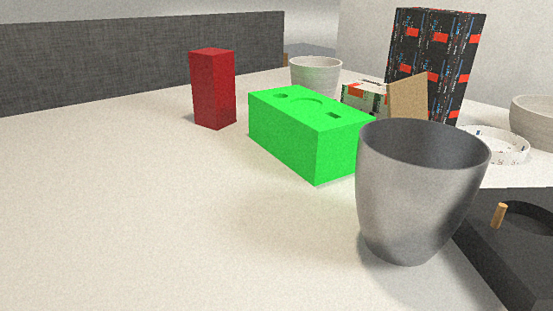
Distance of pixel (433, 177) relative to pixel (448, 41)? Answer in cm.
29 centimetres
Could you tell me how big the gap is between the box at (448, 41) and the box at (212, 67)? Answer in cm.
24 centimetres
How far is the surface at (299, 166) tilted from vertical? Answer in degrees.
0 degrees
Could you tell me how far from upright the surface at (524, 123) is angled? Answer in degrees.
11 degrees
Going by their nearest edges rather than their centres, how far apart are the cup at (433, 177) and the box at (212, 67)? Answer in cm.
26 centimetres
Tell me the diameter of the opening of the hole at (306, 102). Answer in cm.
4 centimetres
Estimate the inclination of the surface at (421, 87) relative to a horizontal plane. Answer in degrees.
76 degrees
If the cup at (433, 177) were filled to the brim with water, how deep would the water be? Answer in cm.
9 centimetres
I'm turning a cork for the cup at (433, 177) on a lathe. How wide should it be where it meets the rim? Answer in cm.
9 centimetres
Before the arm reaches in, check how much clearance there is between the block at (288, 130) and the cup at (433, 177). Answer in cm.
6 centimetres
